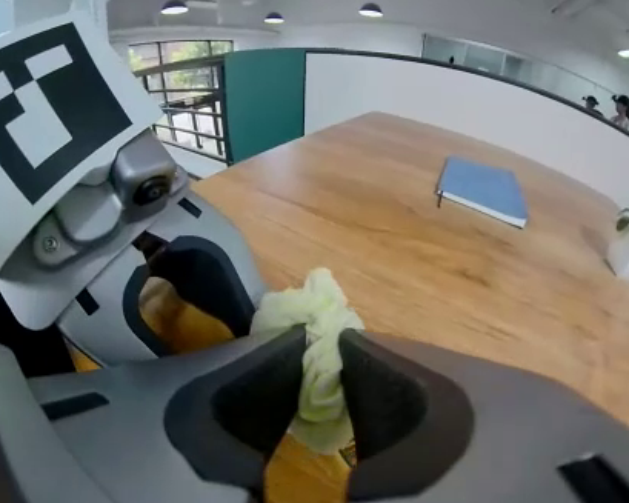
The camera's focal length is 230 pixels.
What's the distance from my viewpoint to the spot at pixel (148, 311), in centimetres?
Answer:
18.0 centimetres
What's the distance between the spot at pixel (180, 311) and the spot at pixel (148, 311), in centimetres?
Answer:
3.1 centimetres
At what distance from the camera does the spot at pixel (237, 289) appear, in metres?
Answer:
0.136 metres
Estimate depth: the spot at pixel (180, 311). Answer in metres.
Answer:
0.185 metres
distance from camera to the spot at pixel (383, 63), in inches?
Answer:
26.5 inches
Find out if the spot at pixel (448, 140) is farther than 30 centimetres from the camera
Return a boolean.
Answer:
true
